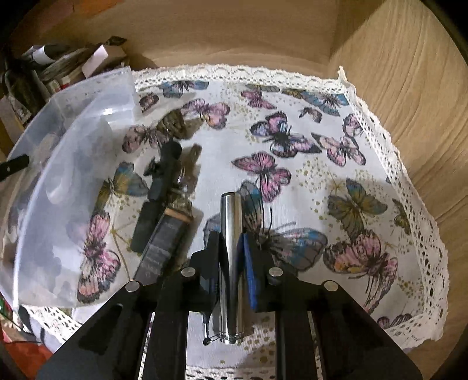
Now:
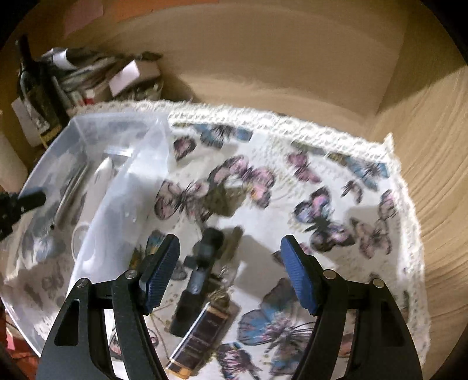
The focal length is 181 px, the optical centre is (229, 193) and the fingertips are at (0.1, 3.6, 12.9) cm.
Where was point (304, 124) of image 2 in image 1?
[255, 69]
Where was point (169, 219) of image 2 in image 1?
[135, 151]
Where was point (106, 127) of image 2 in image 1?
[80, 95]
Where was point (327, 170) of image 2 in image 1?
[281, 100]
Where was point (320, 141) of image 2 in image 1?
[274, 81]
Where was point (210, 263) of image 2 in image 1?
[168, 169]
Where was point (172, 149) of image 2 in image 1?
[138, 104]
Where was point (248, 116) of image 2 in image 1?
[203, 70]
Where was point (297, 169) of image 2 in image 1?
[251, 100]
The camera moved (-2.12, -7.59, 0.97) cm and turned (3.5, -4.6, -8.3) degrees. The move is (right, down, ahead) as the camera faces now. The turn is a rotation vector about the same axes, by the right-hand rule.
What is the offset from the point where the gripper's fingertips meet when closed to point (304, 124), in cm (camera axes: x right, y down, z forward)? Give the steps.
Match in image 1: (255, 69)
Lens distortion: too large to triangulate
Estimated depth ~ 24.2 cm
Right of the camera ~ 11.3 cm
Down from the camera ~ -10.5 cm
From the fingertips = (right, down, depth) - fingertips = (11.3, -10.5, 24.2) - (0.1, 3.6, 12.9) = (11.2, -14.1, 11.3) cm
Would closing now pinch that exact spot? no
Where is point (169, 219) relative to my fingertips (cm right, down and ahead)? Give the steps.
Match in image 1: (135, 151)
Lens distortion: too large to triangulate
Estimated depth ~ 17.7 cm
Right of the camera ~ -6.1 cm
Down from the camera ~ 2.6 cm
From the fingertips = (right, down, depth) - fingertips = (-6.1, 2.6, 17.7) - (0.1, 3.6, 12.9) = (-6.2, -1.0, 4.8) cm
Would closing now pinch that exact spot? no
